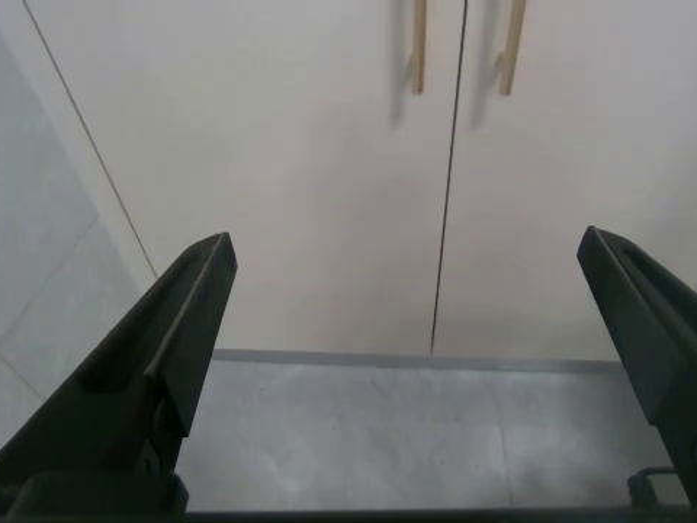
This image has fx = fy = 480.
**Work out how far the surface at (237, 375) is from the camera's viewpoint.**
830 millimetres

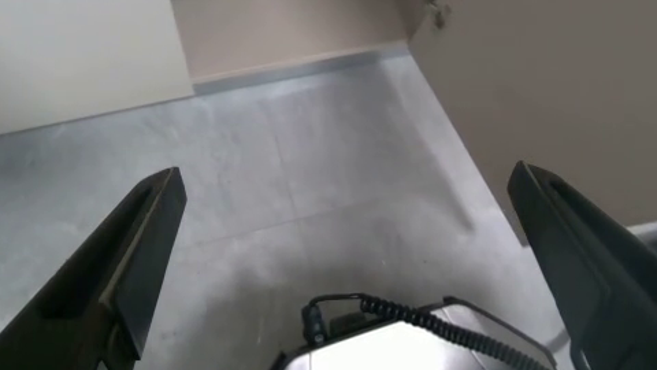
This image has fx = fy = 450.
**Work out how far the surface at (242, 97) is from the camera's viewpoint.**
795 millimetres

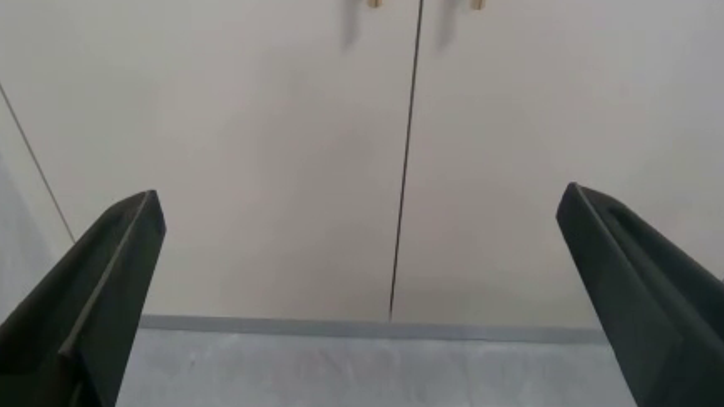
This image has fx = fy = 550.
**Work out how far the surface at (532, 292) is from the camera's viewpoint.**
670 millimetres

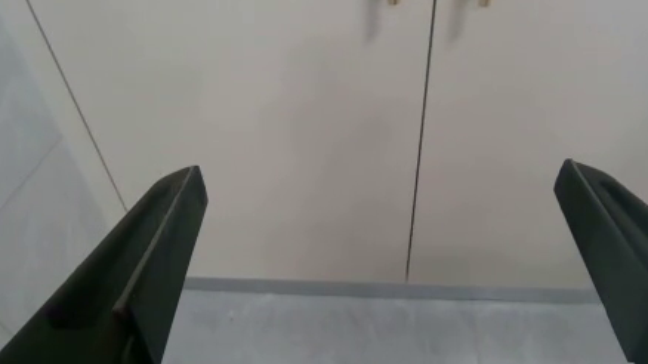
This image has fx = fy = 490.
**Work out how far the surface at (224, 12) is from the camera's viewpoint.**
452 millimetres

